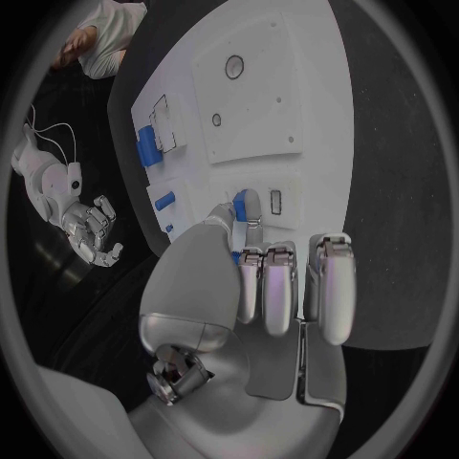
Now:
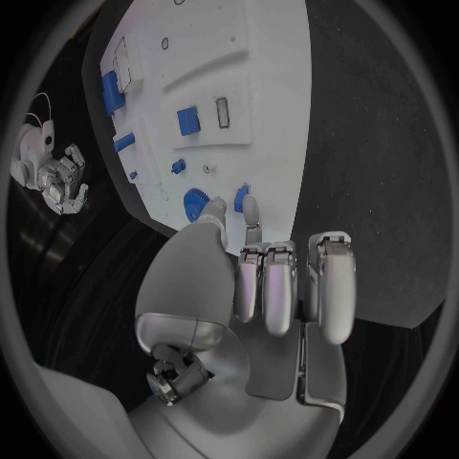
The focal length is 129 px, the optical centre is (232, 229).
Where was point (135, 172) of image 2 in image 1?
[171, 225]
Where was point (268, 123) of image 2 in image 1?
[313, 214]
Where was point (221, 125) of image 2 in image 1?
[273, 211]
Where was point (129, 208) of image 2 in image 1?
[155, 249]
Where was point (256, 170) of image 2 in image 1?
[299, 247]
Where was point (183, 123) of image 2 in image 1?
[239, 209]
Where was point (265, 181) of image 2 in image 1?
[305, 255]
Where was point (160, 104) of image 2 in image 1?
[205, 174]
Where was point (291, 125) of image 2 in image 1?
[331, 216]
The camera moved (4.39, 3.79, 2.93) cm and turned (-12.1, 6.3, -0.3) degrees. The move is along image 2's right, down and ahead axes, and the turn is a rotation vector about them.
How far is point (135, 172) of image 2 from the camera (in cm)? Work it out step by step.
In image 1: (171, 225)
Lens distortion: too large to triangulate
Estimated depth ~ 22.8 cm
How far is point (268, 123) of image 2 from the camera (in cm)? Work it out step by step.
In image 1: (313, 214)
Lens distortion: too large to triangulate
Estimated depth ~ 10.3 cm
